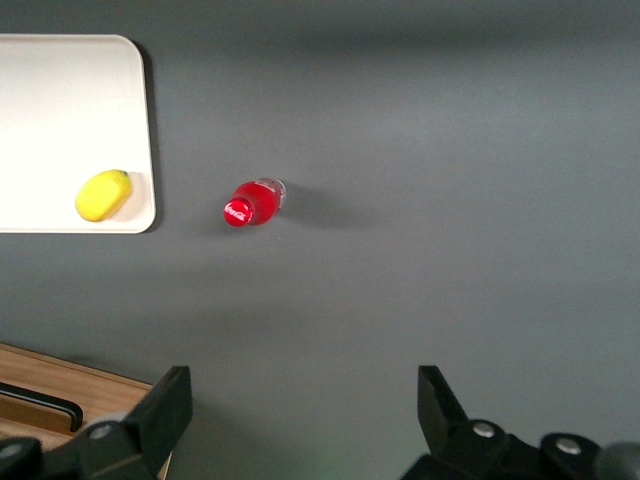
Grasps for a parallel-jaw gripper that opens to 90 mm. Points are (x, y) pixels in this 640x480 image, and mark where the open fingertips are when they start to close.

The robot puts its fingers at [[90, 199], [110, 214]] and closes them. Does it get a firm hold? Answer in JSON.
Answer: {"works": false, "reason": "too_narrow"}

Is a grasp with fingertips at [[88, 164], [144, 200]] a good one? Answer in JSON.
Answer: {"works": true}

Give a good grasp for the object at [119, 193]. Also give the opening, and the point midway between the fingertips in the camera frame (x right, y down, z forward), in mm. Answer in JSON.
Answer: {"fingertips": [[93, 169], [124, 218]], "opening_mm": 78, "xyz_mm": [-300, -64, 534]}

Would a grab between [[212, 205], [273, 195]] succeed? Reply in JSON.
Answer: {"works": true}

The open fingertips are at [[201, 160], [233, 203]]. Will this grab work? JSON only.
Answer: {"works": false, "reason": "finger_hits_object"}

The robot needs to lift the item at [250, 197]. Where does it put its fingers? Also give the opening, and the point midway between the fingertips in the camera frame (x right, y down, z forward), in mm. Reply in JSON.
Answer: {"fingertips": [[236, 184], [263, 228]], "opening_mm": 53, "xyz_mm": [-77, -35, 399]}

